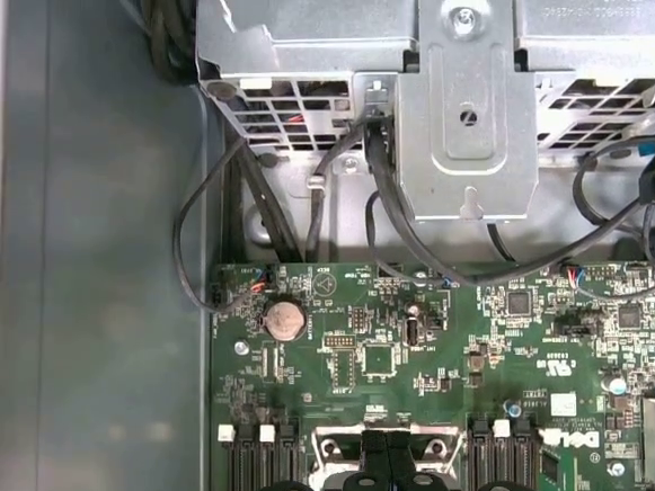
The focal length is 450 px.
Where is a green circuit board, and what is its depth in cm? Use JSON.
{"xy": [449, 359], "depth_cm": 23.4}
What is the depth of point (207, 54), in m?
0.161
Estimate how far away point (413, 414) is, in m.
0.233
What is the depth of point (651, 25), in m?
0.158
